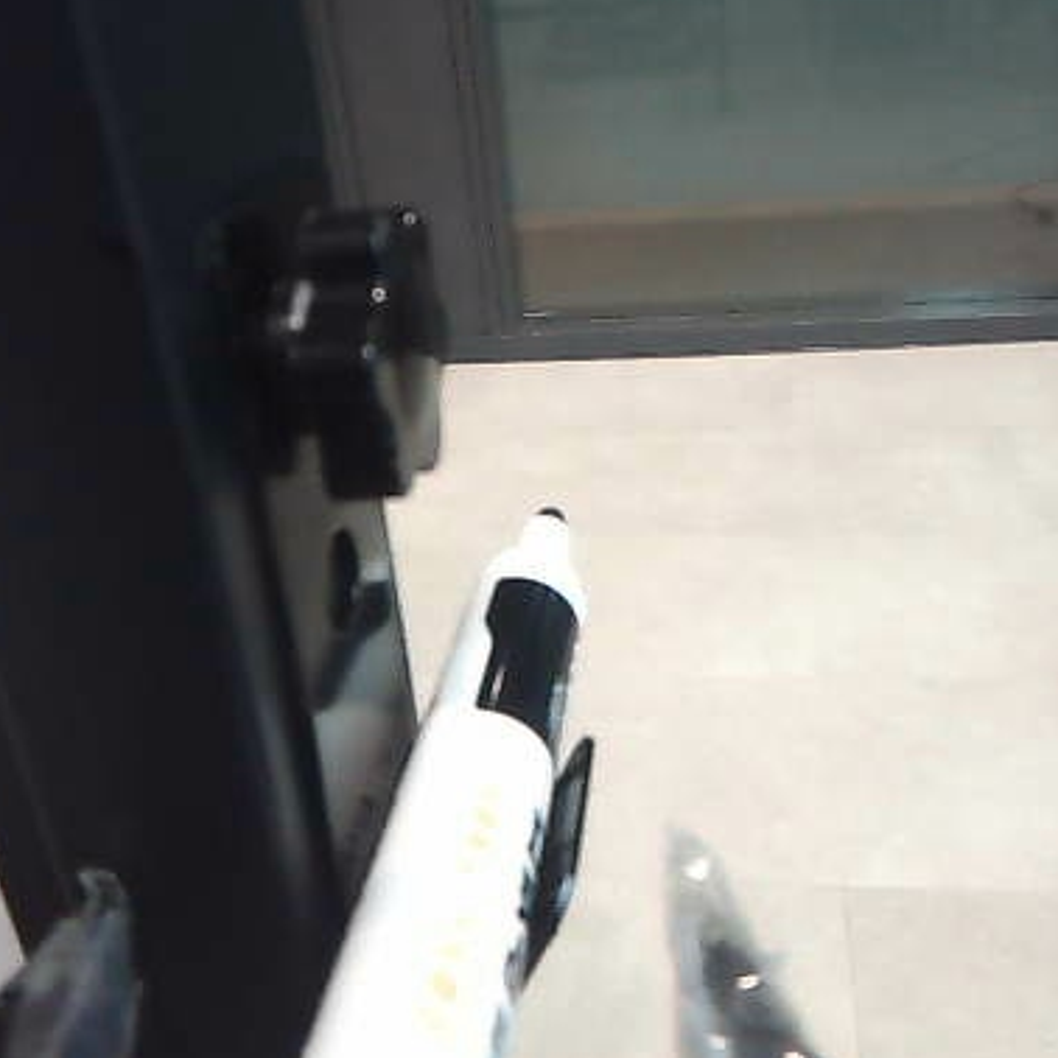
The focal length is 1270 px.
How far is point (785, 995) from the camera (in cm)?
106.0
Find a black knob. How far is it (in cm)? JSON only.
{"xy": [354, 320], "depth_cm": 8.9}
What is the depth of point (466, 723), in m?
0.125
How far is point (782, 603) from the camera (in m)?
1.547
